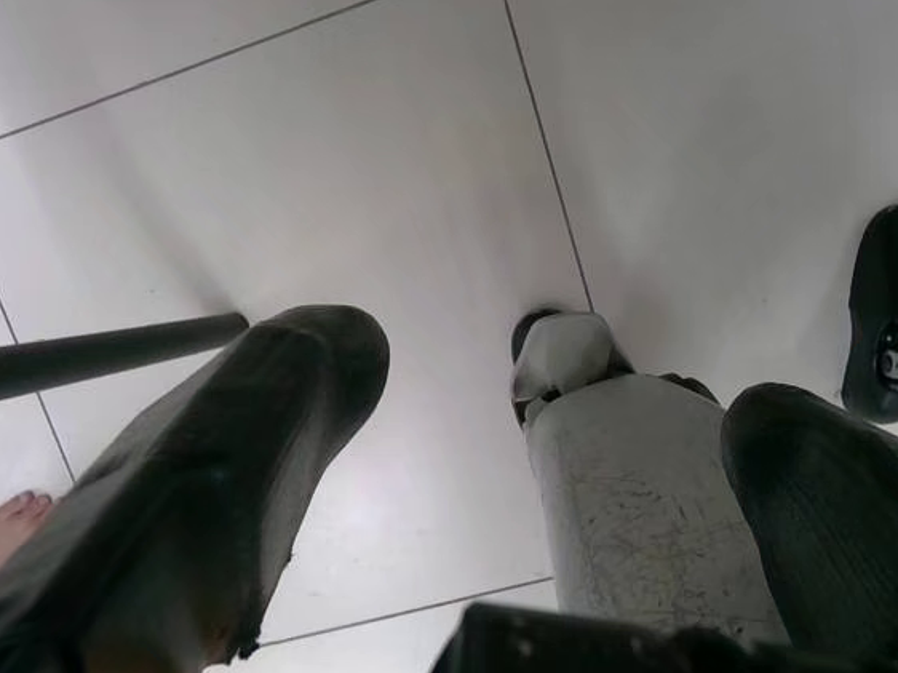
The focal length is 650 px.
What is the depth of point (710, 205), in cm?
55.1
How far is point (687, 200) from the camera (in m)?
0.552
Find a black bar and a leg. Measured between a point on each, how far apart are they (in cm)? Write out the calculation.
Black bar: at (31, 366), depth: about 37.7 cm
Leg: at (879, 566), depth: about 6.9 cm
Difference across the image: about 32.2 cm
Depth difference = 37.7 - 6.9 = 30.8 cm
Total distance = sqrt(difference across the image^2 + depth difference^2) = sqrt(32.2^2 + 30.8^2) = 44.6 cm
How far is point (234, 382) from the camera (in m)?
0.069
